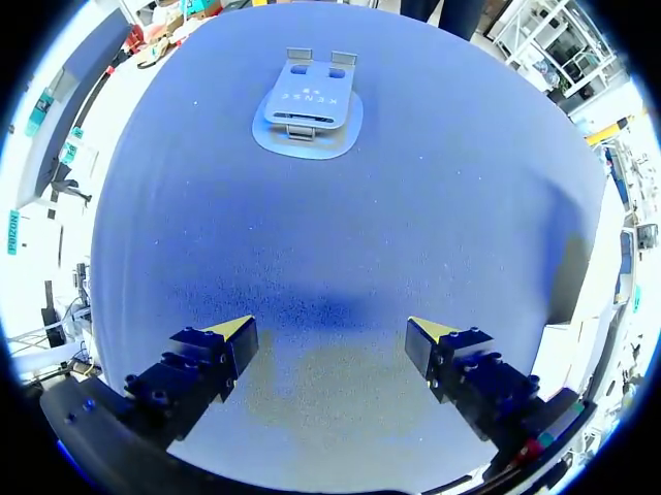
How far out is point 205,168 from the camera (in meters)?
0.138

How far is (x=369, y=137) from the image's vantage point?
14.9cm

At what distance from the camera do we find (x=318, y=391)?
12.8 centimetres

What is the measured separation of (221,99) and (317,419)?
0.277 meters

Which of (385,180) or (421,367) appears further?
(385,180)

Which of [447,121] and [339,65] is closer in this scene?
[339,65]

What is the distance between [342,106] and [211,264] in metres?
0.141

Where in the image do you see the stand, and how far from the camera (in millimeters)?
[308,103], 129 millimeters

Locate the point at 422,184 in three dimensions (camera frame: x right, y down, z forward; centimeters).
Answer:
(6.7, -4.3, 14.9)

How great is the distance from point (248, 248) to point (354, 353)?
3.92 inches

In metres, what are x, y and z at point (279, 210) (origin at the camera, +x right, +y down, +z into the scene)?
(-0.035, -0.020, 0.139)

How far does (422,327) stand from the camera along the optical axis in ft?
0.281

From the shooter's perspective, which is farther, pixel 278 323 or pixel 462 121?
pixel 462 121

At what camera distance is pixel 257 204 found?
13.8cm

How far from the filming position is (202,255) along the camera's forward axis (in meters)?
0.132

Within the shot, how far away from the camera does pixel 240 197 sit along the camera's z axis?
0.138 m

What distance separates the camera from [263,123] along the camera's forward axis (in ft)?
0.472

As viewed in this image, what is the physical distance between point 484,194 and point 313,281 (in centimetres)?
16.0
